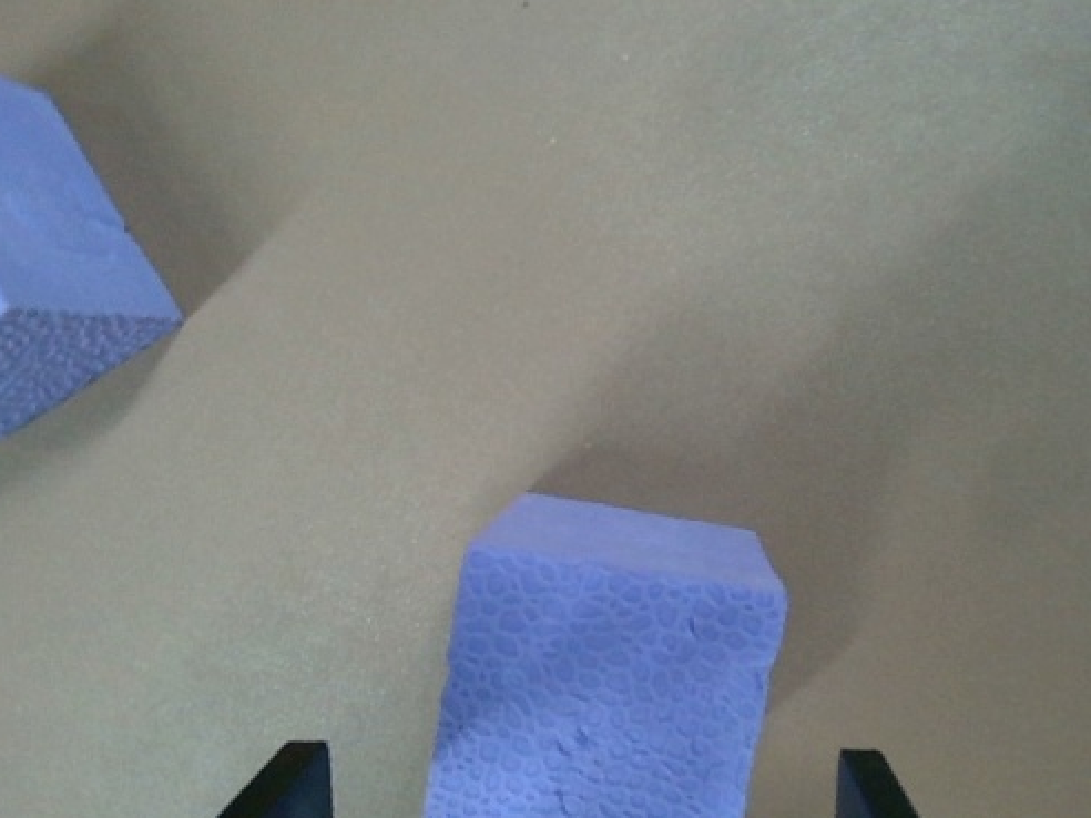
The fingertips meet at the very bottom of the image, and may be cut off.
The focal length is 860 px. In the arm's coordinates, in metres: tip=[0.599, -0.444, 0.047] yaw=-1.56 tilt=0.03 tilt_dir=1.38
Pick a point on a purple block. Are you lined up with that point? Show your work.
Purple block: at (606, 692)
Where the gripper would land: (584, 793)
Offset right in the image ~ 0.005 m
Offset up in the image ~ 0.022 m
Image right, in the arm's axes = (cos(yaw), sin(yaw)) = (cos(-1.56), sin(-1.56)) = (0.011, -1.000)
Image up, in the arm's axes = (-sin(yaw), cos(yaw)) = (1.000, 0.011)
Move = offset right * image right + offset up * image up = 0.005 * (0.011, -1.000) + 0.022 * (1.000, 0.011) = (0.022, -0.005) m
New position = tip + move = (0.599, -0.444) + (0.022, -0.005) = (0.621, -0.449) m
Distance to move = sqrt(0.022**2 + (-0.005)**2) = 0.023 m
Lined up (within 0.02 m)? 0.023 >= 0.02, so no
